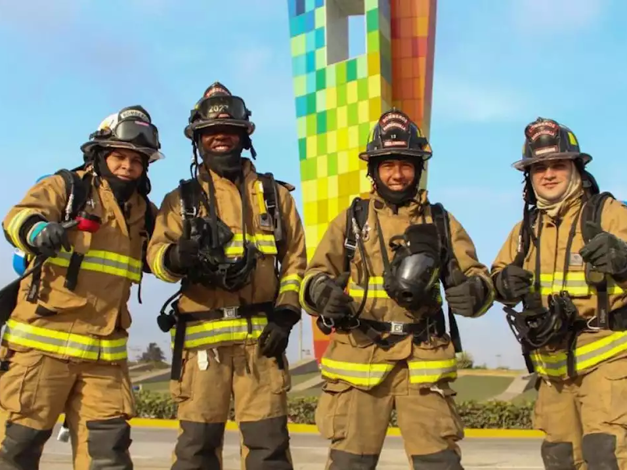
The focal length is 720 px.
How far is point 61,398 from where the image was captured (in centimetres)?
368

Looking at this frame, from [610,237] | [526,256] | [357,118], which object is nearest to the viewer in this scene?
[610,237]

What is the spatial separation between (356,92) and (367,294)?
1273cm

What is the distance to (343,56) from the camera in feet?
55.6

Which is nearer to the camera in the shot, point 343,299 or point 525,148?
point 343,299

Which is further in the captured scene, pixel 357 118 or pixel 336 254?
pixel 357 118

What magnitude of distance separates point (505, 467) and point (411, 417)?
147 inches

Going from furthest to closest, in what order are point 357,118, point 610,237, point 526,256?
1. point 357,118
2. point 526,256
3. point 610,237

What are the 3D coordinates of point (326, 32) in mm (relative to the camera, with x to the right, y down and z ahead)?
(301, -4679, 16649)

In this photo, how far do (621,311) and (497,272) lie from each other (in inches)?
27.0

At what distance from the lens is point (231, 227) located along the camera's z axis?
395cm

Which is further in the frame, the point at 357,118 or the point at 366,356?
the point at 357,118

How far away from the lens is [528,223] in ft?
13.7

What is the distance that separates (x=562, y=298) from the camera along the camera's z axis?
147 inches

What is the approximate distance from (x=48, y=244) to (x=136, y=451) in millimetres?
4897

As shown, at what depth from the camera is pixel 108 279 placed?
3.83 m

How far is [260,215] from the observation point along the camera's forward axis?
4.01 metres

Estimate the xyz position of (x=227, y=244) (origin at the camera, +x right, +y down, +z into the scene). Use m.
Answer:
(-0.46, 0.05, 3.85)

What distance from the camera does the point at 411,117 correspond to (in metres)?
15.9

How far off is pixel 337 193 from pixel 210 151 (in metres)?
12.1

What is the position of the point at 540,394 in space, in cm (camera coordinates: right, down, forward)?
(127, 89, 406)

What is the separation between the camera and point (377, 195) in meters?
4.01

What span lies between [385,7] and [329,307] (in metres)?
13.6
